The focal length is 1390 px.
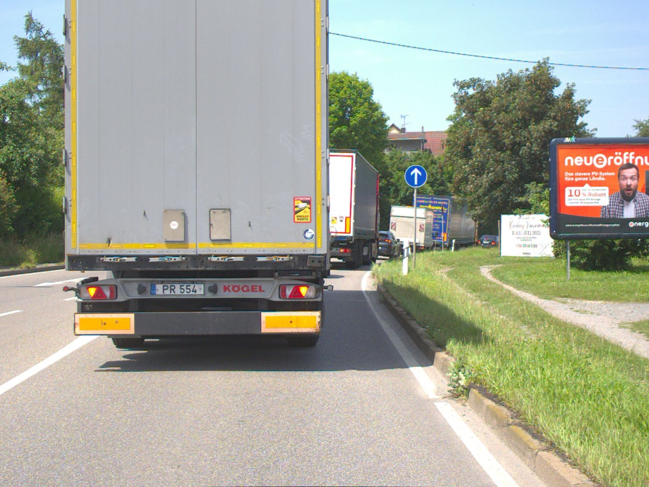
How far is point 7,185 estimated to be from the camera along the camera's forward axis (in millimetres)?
40004

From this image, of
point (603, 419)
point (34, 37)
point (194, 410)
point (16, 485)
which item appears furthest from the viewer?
point (34, 37)

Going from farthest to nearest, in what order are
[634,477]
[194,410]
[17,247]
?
[17,247], [194,410], [634,477]

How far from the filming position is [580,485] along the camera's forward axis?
7289mm

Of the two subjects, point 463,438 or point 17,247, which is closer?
point 463,438

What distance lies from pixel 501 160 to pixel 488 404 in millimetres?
52175

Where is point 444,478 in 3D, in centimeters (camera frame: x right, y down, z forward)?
(70, 137, 817)

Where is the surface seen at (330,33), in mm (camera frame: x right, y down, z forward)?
(61, -1977, 13198)

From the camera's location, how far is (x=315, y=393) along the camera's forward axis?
12.1 meters

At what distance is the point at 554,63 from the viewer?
6361cm

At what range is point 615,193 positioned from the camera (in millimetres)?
39377

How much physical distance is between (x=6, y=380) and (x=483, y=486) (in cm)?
629

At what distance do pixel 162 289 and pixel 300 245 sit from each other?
1.44 meters

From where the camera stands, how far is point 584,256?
46.4m

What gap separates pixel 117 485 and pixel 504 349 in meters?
6.82

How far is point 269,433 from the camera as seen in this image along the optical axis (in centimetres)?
983

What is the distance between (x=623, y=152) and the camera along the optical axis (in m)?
39.4

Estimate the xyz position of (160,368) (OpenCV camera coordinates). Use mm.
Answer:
(-1643, 1242, 13874)

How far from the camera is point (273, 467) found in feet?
28.1

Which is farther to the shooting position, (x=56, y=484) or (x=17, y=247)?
(x=17, y=247)

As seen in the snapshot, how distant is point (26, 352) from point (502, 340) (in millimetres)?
5265

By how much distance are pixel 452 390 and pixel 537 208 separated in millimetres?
47219

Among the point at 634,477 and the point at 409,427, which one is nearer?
the point at 634,477
